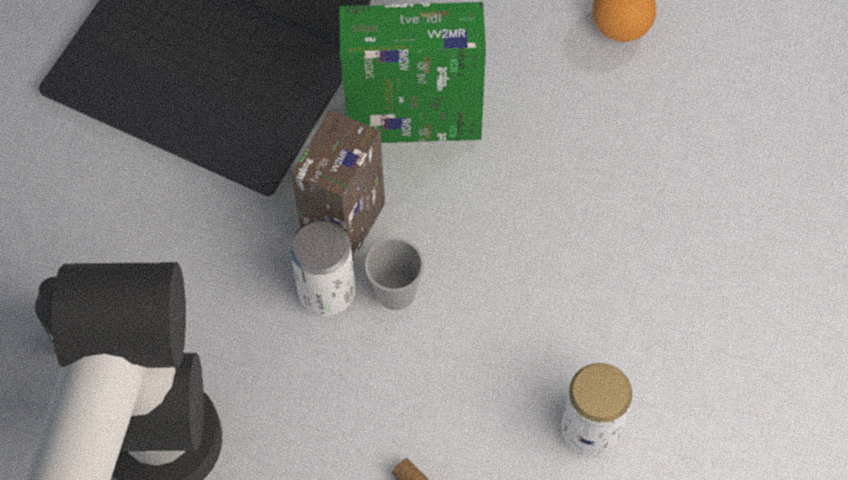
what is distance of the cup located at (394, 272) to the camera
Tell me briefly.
Depth: 1.81 m.
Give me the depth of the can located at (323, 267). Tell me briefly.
It's roughly 1.69 m from the lens.
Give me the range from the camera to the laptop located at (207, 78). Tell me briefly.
The camera is 1.92 m from the laptop located at (207, 78).
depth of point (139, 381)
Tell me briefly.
Its depth is about 1.50 m.
